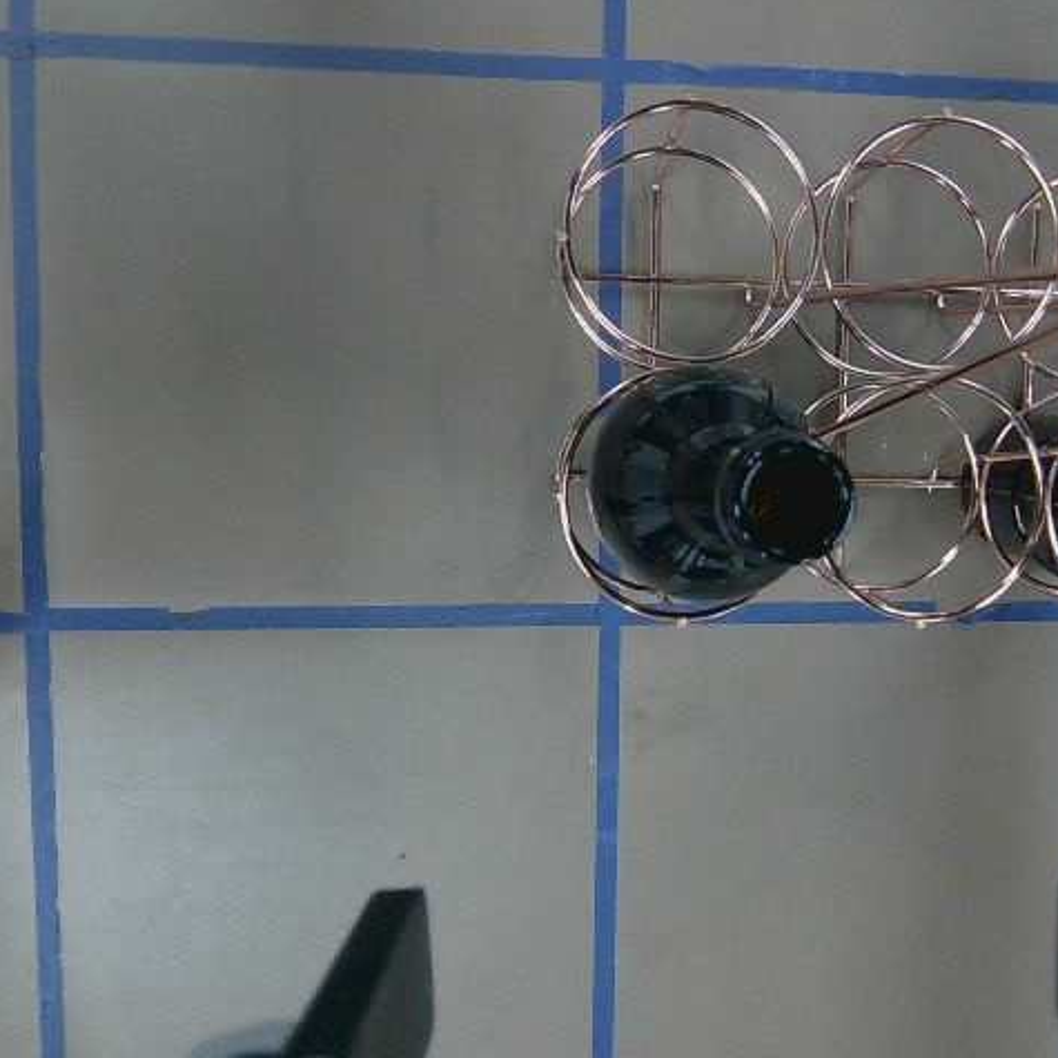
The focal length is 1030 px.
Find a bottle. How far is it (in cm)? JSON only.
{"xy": [716, 491], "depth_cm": 22.6}
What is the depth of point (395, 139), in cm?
43.8
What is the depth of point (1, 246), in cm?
42.3
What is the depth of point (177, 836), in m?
0.452
